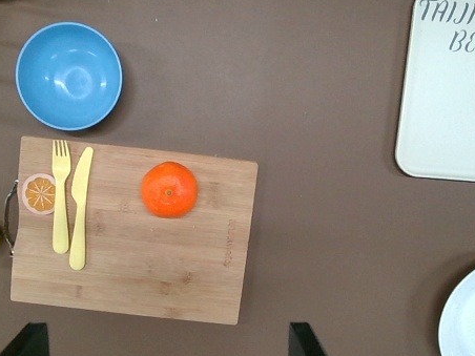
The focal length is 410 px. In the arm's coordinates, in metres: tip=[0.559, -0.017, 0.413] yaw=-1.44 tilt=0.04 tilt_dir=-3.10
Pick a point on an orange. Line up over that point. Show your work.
Orange: at (169, 184)
Where the gripper would land: (188, 191)
Offset right in the picture: about -0.024 m
Offset up in the picture: about 0.009 m
Picture right, in the arm's axes = (cos(yaw), sin(yaw)) = (cos(-1.44), sin(-1.44)) = (0.130, -0.991)
Picture up, in the arm's axes = (-sin(yaw), cos(yaw)) = (0.991, 0.130)
Move = offset right * picture right + offset up * picture up = -0.024 * (0.130, -0.991) + 0.009 * (0.991, 0.130) = (0.006, 0.025) m
Goal = tip + move = (0.559, -0.017) + (0.006, 0.025) = (0.565, 0.008) m
Length of the move = sqrt(0.006^2 + 0.025^2) = 0.026 m
Lined up to begin with (within 0.02 m)? 0.026 >= 0.02, so no
